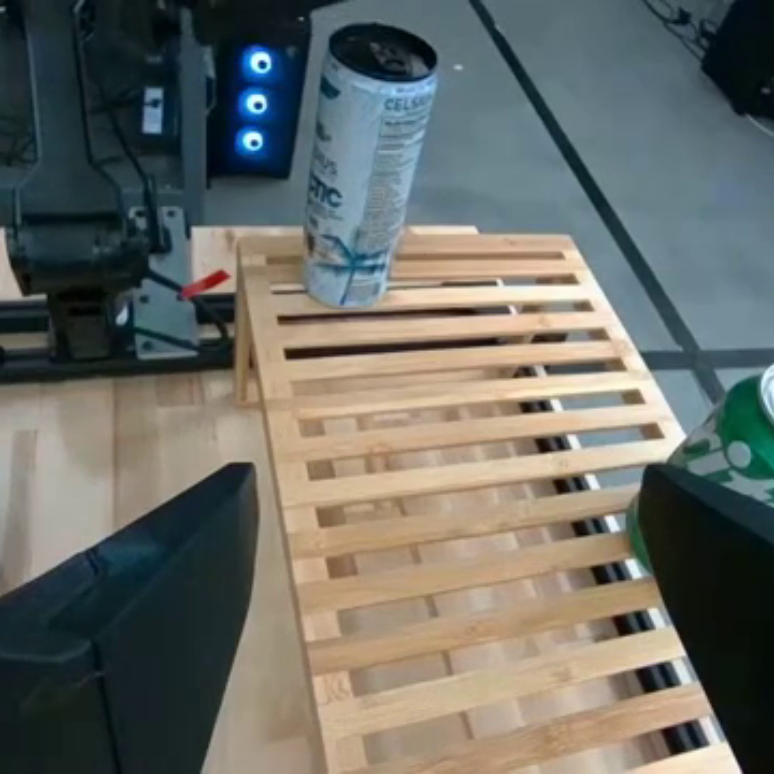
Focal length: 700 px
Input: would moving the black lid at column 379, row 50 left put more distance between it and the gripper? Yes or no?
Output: Yes.
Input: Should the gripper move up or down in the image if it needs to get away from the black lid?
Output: down
